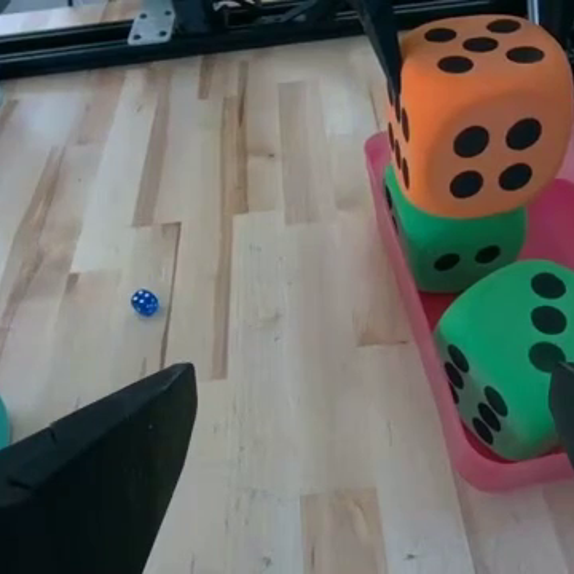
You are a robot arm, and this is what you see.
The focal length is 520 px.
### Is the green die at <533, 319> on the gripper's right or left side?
right

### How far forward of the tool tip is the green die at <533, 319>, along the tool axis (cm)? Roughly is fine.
14 centimeters

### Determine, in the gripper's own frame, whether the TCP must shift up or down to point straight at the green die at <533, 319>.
down

